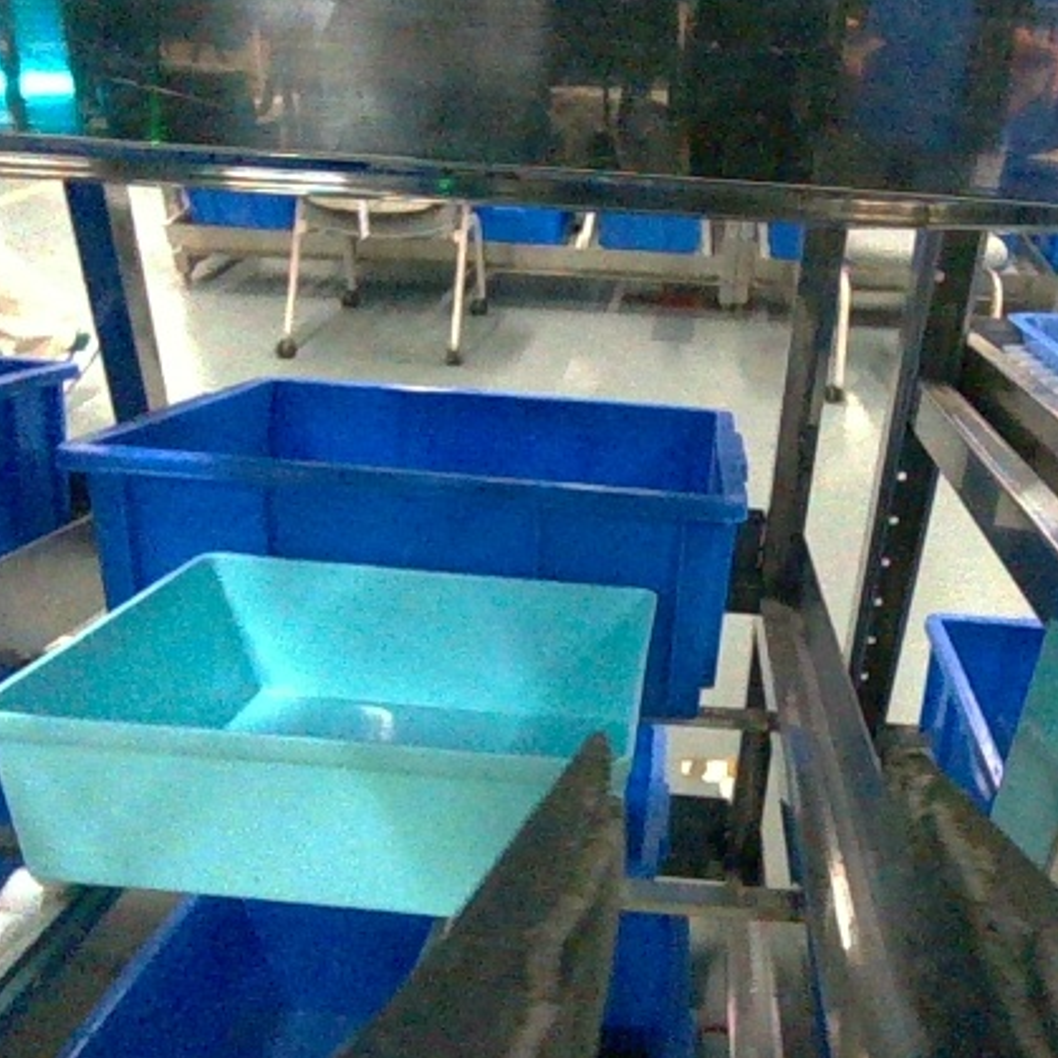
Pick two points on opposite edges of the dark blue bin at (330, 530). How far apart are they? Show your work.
Actual span ≈ 45.1 cm
Endpoints: (94, 509), (728, 566)
Span in pixels = sqrt((728 - 94)^2 + (566 - 509)^2) = 637 px
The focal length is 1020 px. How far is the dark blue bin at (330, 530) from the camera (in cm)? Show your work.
Distance = focal length * actual span / span in pixels = 1020 * 45.1 / 637 = 72.2 cm
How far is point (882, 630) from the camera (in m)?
1.032
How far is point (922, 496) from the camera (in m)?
0.973
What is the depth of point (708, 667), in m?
0.754
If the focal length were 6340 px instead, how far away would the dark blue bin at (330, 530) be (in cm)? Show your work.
Distance = focal length * actual span / span in pixels = 6340 * 45.1 / 637 = 448.9 cm
